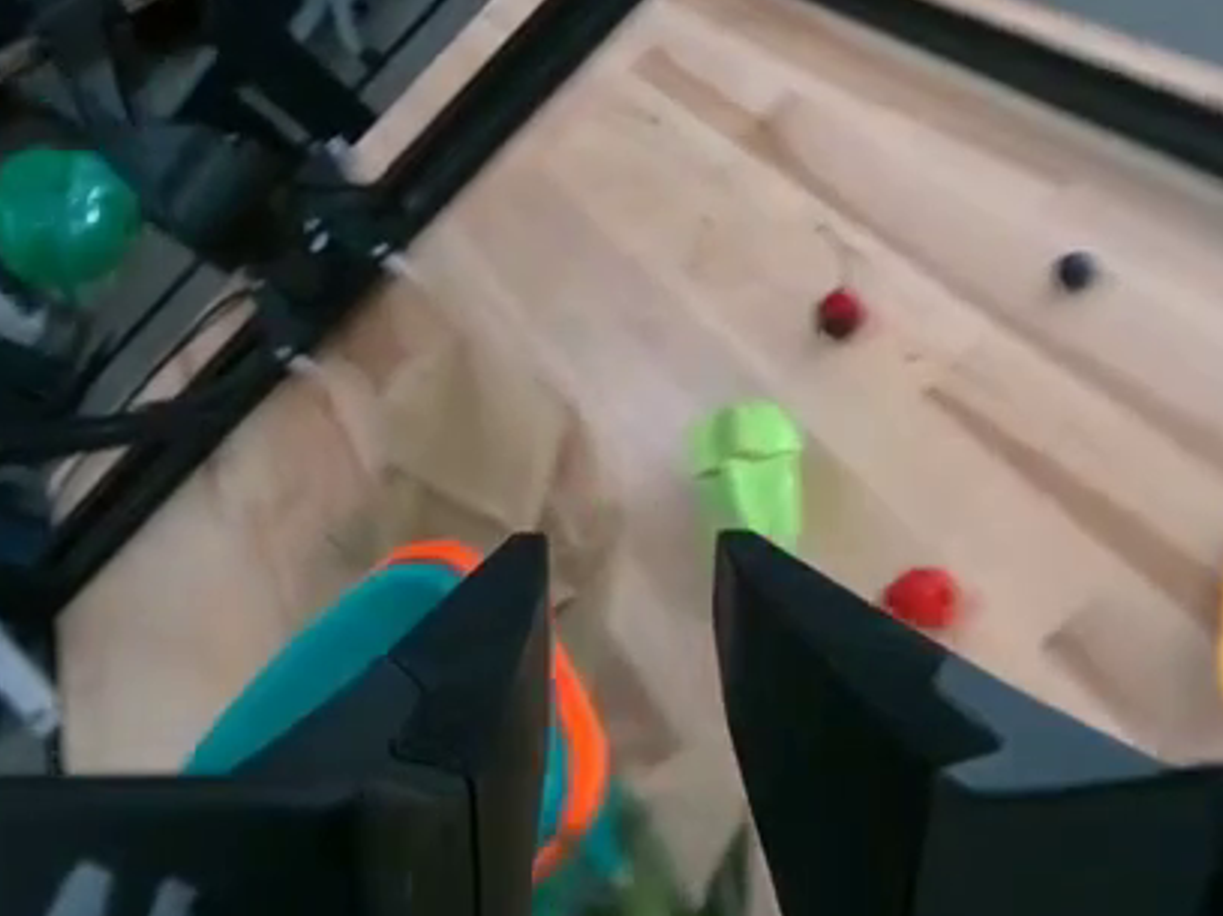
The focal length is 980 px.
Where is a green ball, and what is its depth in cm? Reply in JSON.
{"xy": [61, 202], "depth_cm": 32.1}
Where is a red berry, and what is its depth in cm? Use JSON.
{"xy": [924, 596], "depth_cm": 36.8}
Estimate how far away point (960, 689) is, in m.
0.068
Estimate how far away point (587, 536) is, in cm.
49.9
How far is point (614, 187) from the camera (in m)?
0.621
